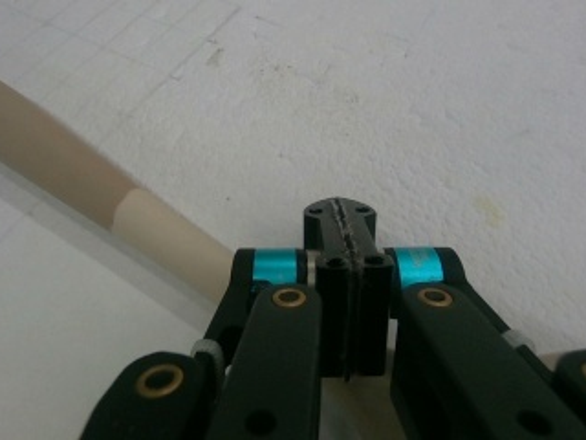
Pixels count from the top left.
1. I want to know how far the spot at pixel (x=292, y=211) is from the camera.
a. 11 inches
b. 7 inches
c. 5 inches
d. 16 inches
c
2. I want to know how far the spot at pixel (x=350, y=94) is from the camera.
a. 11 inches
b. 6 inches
b
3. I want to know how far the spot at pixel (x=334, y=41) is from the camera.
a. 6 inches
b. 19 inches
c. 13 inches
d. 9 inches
a
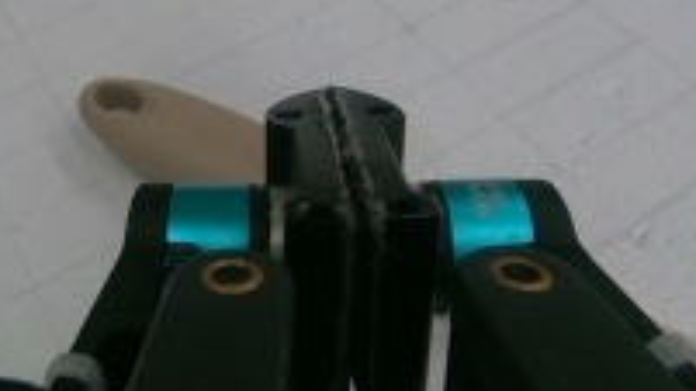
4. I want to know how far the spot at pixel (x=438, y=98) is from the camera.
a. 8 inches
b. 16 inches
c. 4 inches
a
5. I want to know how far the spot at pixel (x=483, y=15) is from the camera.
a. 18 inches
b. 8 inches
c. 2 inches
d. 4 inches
b
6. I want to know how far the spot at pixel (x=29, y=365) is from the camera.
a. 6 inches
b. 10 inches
a
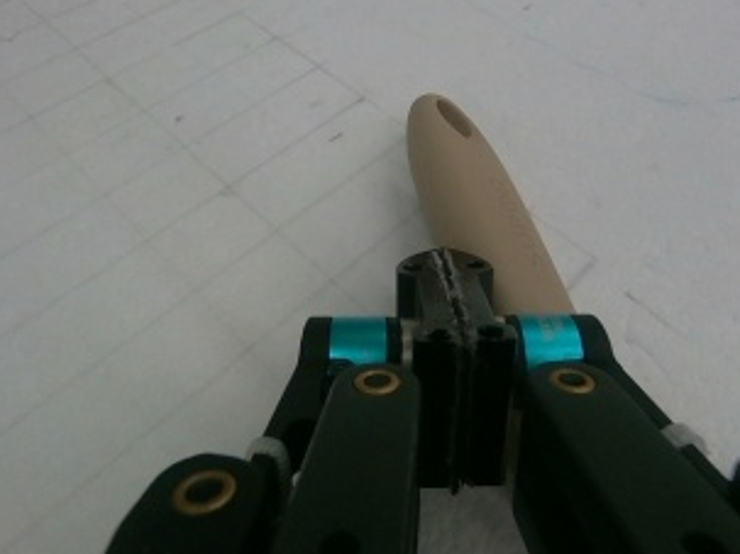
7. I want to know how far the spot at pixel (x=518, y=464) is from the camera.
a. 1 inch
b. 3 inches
b
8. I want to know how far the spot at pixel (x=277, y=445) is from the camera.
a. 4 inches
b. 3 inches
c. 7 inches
b
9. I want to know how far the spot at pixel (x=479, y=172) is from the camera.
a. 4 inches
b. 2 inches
a
